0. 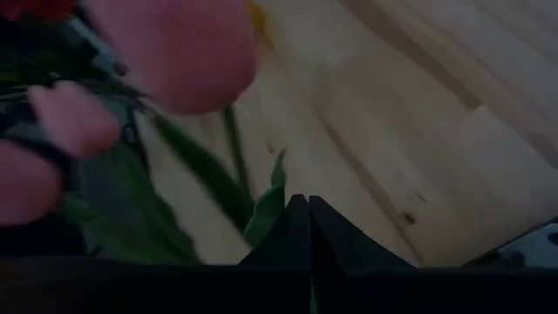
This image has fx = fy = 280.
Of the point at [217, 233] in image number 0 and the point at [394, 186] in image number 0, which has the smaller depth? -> The point at [394, 186] in image number 0
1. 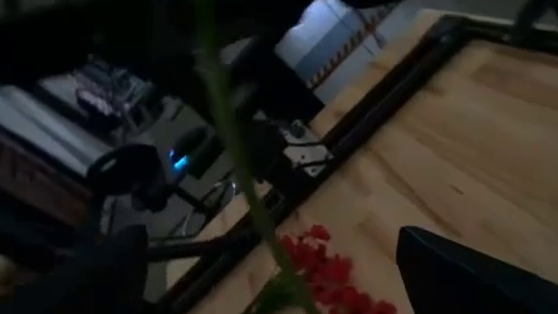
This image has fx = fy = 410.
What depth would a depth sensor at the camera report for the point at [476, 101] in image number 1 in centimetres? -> 58.5cm
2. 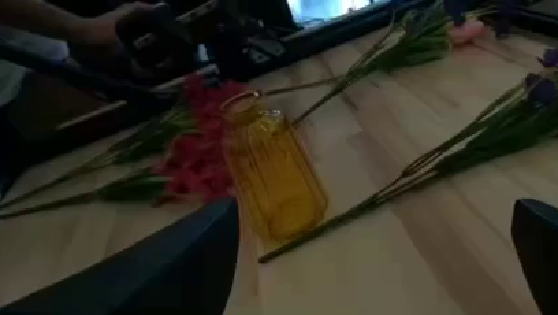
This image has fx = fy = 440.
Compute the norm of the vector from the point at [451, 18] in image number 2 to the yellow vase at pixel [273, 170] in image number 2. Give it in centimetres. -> 39.7cm
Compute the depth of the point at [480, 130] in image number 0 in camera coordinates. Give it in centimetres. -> 28.3cm
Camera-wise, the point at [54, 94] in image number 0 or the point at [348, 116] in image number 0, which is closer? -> The point at [54, 94] in image number 0
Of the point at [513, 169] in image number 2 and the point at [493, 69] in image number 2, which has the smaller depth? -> The point at [513, 169] in image number 2
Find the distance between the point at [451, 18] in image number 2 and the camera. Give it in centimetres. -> 57.6cm
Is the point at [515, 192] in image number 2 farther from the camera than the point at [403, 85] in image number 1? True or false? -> False
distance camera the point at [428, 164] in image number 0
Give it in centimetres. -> 30.3cm
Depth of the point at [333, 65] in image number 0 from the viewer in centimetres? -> 38.6cm
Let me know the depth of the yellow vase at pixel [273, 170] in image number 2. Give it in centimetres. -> 32.9cm
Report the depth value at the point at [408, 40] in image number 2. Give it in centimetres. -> 55.8cm
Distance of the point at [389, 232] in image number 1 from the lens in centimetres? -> 54.3cm
